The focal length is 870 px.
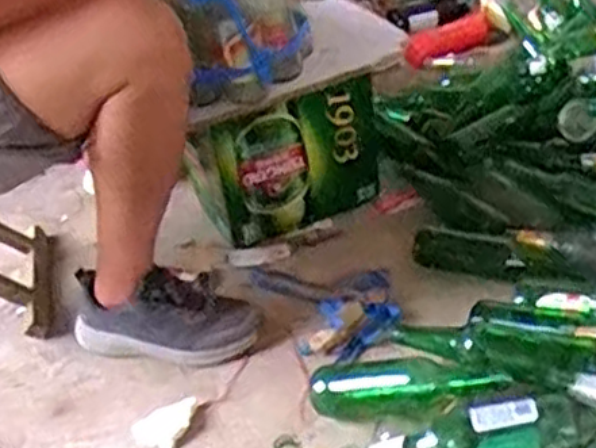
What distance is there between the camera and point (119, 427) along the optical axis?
1161 millimetres

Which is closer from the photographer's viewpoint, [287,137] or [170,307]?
[170,307]

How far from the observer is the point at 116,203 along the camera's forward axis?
1.147m

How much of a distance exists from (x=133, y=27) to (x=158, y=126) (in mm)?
138

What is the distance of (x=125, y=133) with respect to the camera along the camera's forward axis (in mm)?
1067

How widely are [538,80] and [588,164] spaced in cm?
24.8

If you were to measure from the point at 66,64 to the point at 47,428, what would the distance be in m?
0.490

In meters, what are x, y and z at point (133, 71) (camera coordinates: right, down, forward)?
(-0.187, -0.174, 1.006)

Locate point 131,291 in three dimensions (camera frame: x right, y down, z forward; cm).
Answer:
(-23.3, 9.5, 124.7)

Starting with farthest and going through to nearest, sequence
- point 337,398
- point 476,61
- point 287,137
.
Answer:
point 476,61 > point 287,137 > point 337,398

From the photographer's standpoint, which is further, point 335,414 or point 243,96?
point 243,96

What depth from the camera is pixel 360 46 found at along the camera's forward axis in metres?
1.423

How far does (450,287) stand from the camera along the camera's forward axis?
132.6cm

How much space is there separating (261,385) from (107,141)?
390mm

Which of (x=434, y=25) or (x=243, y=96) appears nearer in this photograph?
(x=243, y=96)

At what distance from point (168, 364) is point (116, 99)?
397 millimetres

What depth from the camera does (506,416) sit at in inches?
36.55

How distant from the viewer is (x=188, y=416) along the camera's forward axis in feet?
3.817

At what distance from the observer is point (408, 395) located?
1.073 metres

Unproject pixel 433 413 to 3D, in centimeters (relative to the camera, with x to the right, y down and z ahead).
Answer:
(16.0, 22.4, 103.0)

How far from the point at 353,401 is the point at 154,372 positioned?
293 mm

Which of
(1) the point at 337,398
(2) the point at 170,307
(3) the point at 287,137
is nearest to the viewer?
(1) the point at 337,398

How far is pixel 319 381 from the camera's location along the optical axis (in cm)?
112.0
